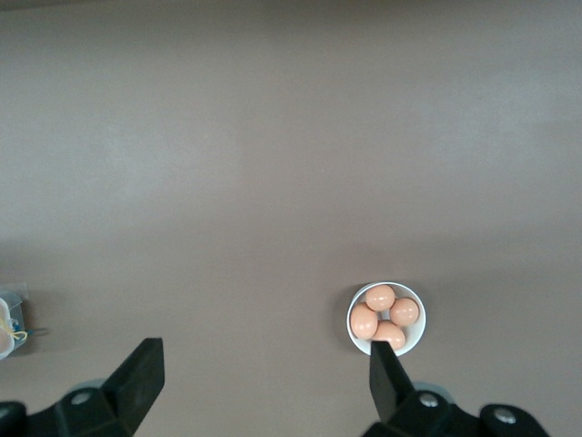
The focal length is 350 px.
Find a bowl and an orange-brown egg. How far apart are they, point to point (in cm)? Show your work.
Bowl: at (413, 332), depth ≈ 53.4 cm
Orange-brown egg: at (362, 318), depth ≈ 52.3 cm
Gap across the image ≈ 8.4 cm
Depth gap = 53.4 - 52.3 = 1.1 cm
Distance = √(gap across the image² + depth gap²) = √(8.4² + 1.1²) = 8.5 cm
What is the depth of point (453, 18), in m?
0.522
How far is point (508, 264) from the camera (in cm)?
56.1
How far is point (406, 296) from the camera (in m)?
0.543
